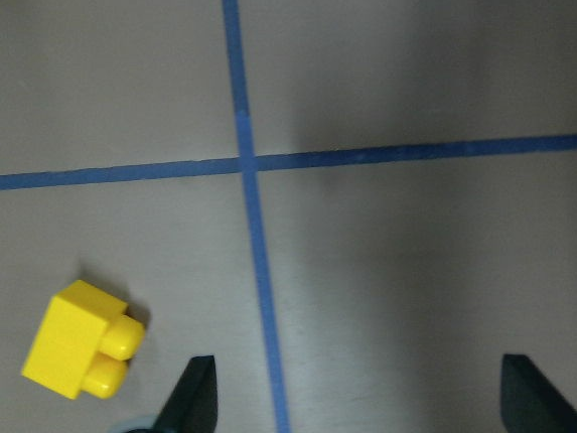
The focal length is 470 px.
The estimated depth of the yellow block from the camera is 29.8cm.
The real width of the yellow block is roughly 6.0cm.
